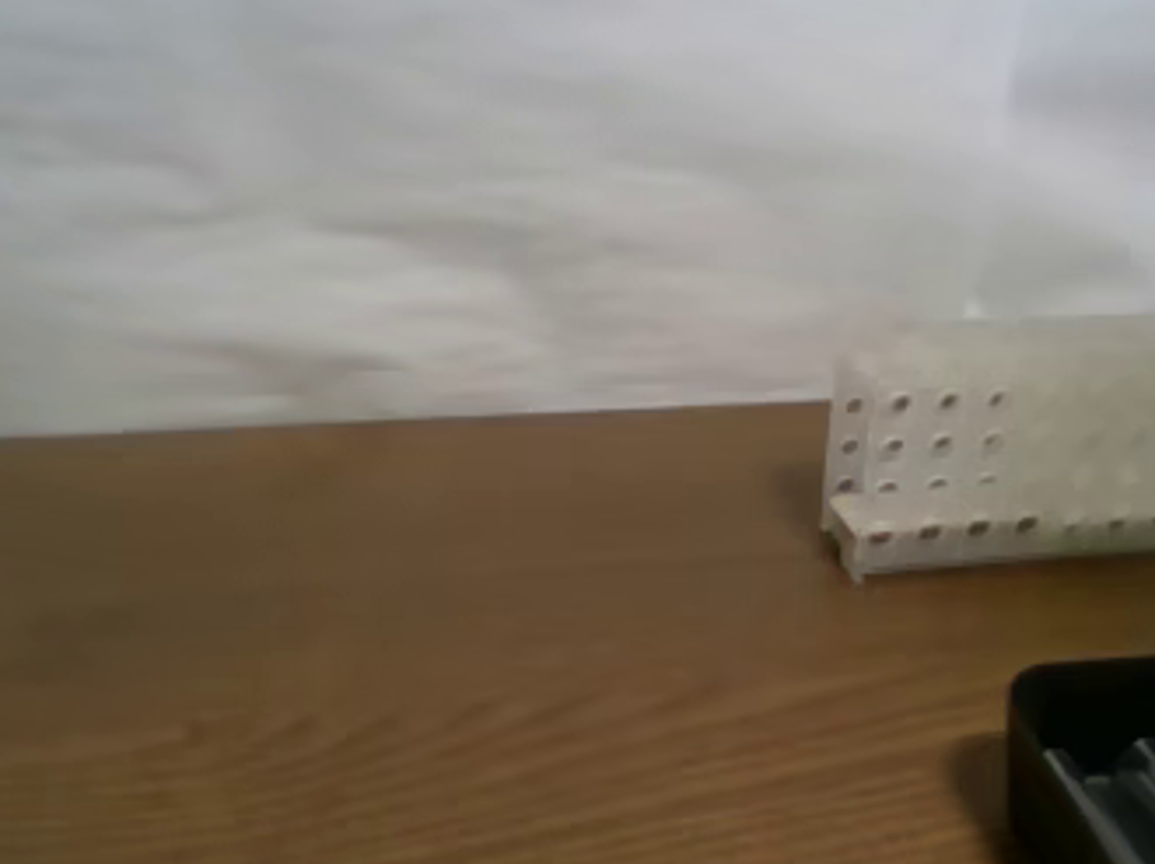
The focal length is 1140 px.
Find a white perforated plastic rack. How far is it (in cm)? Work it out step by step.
Position in the image: (1037, 435)
Opposite edges: (1045, 318), (1063, 555)
Size in pixels = sqrt((1063 - 1045)**2 + (555 - 318)**2) = 238 px
True size ~ 10.4 cm
Depth = focal length * true size / size in pixels = 1140 * 10.4 / 238 = 49.8 cm
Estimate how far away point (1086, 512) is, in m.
0.497
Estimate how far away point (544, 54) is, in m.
0.532
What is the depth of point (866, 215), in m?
0.600
